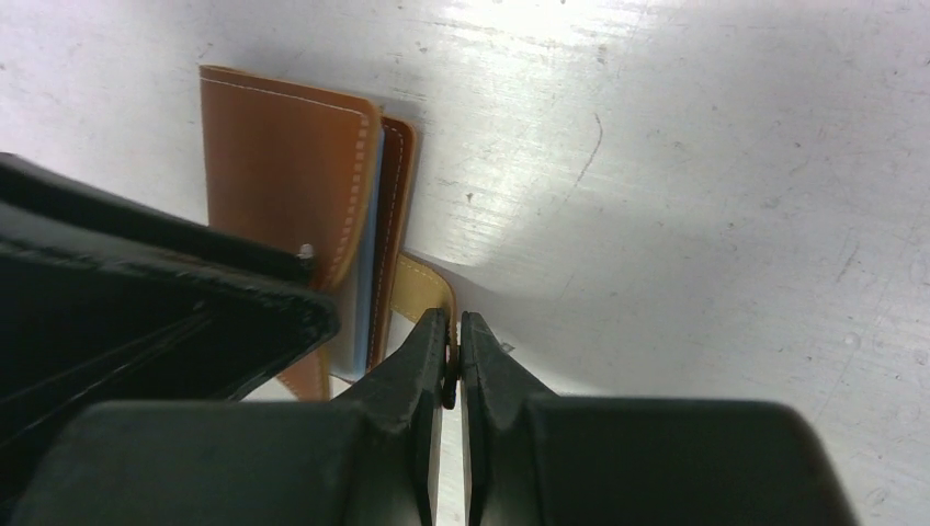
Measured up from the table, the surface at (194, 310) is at 6.7 centimeters.
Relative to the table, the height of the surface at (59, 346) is 8.9 centimeters.
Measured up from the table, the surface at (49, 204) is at 7.1 centimeters.
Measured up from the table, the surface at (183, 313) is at 6.9 centimeters.
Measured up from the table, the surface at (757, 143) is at 0.0 centimeters.
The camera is 13.5 centimeters above the table.
